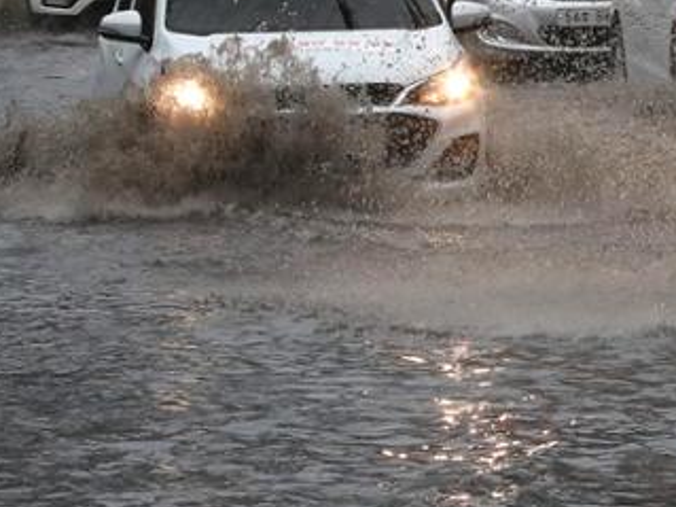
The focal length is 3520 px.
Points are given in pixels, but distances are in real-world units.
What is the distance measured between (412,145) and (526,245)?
129cm

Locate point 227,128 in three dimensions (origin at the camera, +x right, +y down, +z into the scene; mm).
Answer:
(-542, -615, 17315)

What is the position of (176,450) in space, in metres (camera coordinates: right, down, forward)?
(-0.50, 0.62, 11.05)

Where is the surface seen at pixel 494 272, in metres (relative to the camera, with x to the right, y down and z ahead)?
(0.68, 0.08, 15.18)

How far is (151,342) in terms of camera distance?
43.9 ft

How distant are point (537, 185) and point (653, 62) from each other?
4.48 meters

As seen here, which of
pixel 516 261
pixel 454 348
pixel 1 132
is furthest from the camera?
pixel 1 132

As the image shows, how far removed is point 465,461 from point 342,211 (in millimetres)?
6526

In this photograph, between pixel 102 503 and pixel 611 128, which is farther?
pixel 611 128

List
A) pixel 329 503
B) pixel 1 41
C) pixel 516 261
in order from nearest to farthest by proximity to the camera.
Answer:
pixel 329 503, pixel 516 261, pixel 1 41

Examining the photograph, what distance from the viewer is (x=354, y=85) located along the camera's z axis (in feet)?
56.0

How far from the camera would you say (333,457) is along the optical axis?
10944 mm

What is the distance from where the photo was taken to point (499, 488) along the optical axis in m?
10.3

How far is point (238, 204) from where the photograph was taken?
17.4 metres

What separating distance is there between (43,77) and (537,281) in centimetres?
1147

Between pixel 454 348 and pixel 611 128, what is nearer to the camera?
pixel 454 348

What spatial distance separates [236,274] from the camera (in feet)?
50.2

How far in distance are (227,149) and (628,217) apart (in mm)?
2007

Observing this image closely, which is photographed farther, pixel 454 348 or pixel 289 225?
pixel 289 225

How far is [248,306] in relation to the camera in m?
14.3

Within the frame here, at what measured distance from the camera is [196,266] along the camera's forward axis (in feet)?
51.2

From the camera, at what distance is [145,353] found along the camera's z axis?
1311 cm

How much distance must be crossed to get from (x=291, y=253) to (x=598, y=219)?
192cm
